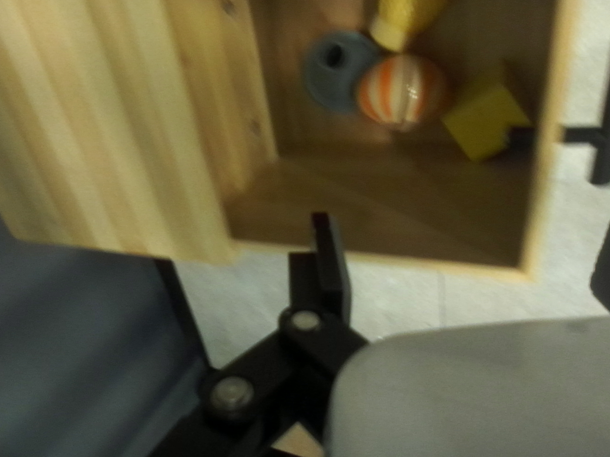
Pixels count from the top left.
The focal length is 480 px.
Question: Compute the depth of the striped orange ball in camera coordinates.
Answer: ~30.6 centimetres

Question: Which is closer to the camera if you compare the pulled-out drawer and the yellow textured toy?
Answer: The pulled-out drawer

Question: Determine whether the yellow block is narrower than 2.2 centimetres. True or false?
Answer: False

